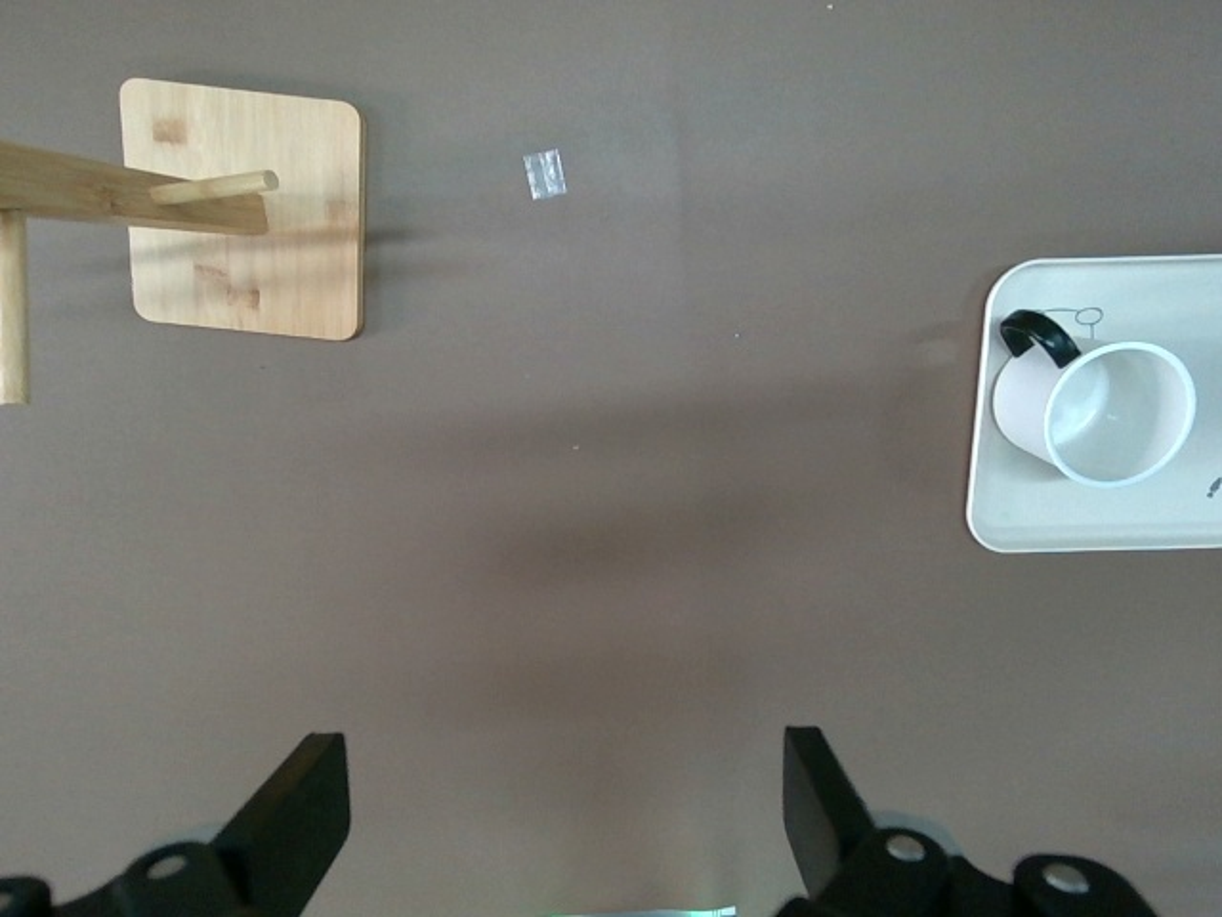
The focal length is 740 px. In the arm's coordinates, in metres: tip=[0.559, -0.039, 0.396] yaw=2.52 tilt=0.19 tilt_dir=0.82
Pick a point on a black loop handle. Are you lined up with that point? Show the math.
Black loop handle: at (1024, 329)
Spot straight below the gripper: (615, 402)
Gap right in the picture ≈ 0.270 m
Gap up in the picture ≈ 0.054 m
Picture right, in the arm's axes = (cos(yaw), sin(yaw)) = (cos(2.52), sin(2.52)) = (-0.813, 0.582)
Picture up, in the arm's axes = (-sin(yaw), cos(yaw)) = (-0.582, -0.813)
Move = gap right * picture right + gap up * picture up = 0.270 * (-0.813, 0.582) + 0.054 * (-0.582, -0.813) = (-0.251, 0.113) m
New position = tip + move = (0.559, -0.039) + (-0.251, 0.113) = (0.308, 0.074) m
Length of the move = sqrt((-0.251)^2 + 0.113^2) = 0.275 m
Lined up (within 0.02 m)? 0.275 >= 0.02, so no
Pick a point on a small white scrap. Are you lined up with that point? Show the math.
Small white scrap: at (545, 170)
Spot straight below the gripper: (615, 402)
Gap right in the picture ≈ -0.045 m
Gap up in the picture ≈ 0.163 m
Picture right, in the arm's axes = (cos(yaw), sin(yaw)) = (cos(2.52), sin(2.52)) = (-0.813, 0.582)
Picture up, in the arm's axes = (-sin(yaw), cos(yaw)) = (-0.582, -0.813)
Move = gap right * picture right + gap up * picture up = -0.045 * (-0.813, 0.582) + 0.163 * (-0.582, -0.813) = (-0.058, -0.159) m
New position = tip + move = (0.559, -0.039) + (-0.058, -0.159) = (0.501, -0.198) m
Length of the move = sqrt((-0.058)^2 + (-0.159)^2) = 0.169 m
Lined up (within 0.02 m)? 0.169 >= 0.02, so no
